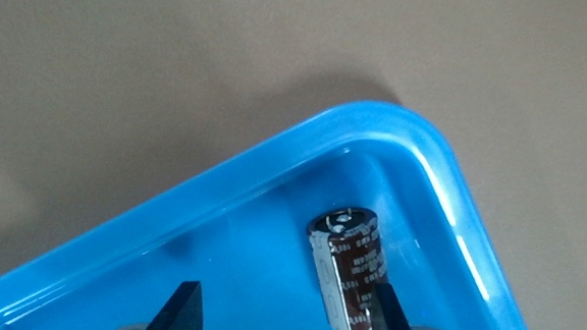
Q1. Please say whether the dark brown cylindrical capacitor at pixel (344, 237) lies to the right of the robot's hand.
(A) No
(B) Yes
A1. (B)

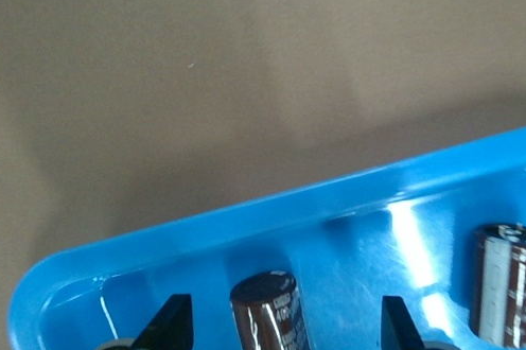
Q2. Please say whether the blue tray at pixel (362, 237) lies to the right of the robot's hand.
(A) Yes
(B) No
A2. (A)

